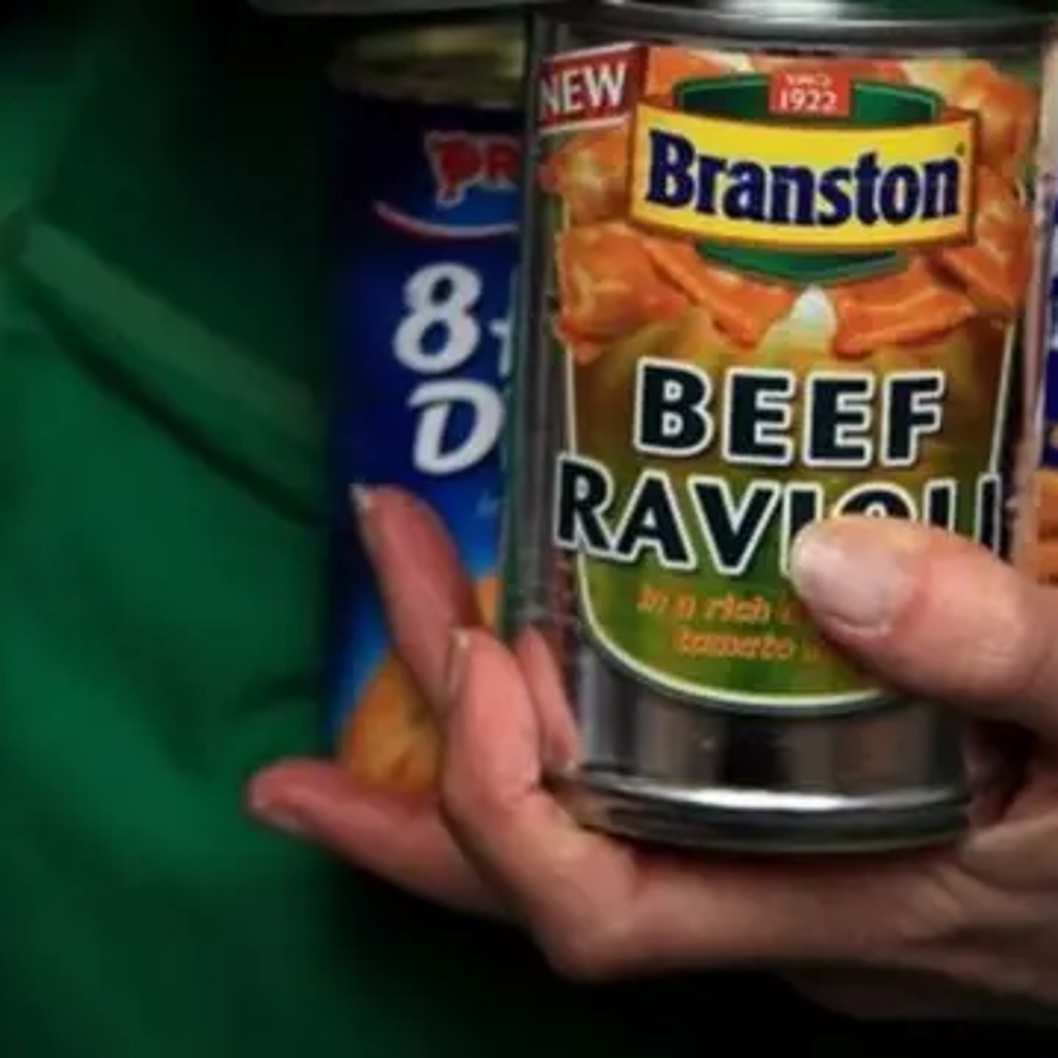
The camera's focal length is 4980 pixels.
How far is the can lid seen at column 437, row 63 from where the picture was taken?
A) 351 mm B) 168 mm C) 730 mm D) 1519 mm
C)
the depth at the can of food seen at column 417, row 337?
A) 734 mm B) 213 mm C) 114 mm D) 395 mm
A)
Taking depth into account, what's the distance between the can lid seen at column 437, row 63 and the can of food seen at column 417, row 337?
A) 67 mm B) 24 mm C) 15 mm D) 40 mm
D)
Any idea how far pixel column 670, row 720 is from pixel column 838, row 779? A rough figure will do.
24 mm
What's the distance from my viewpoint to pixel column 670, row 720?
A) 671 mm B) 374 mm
A)
